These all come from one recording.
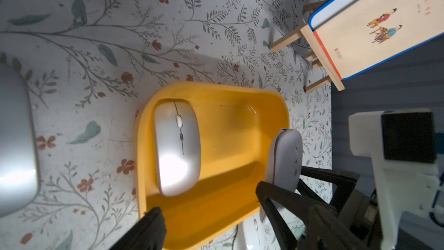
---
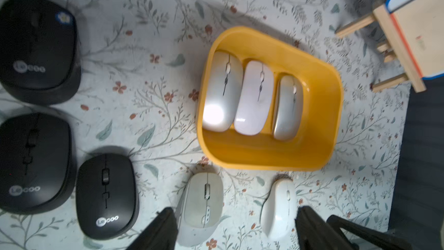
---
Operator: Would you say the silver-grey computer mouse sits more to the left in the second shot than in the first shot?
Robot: no
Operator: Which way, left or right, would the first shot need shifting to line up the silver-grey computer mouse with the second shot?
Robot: right
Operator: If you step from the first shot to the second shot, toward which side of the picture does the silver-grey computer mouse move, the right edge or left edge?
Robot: right edge
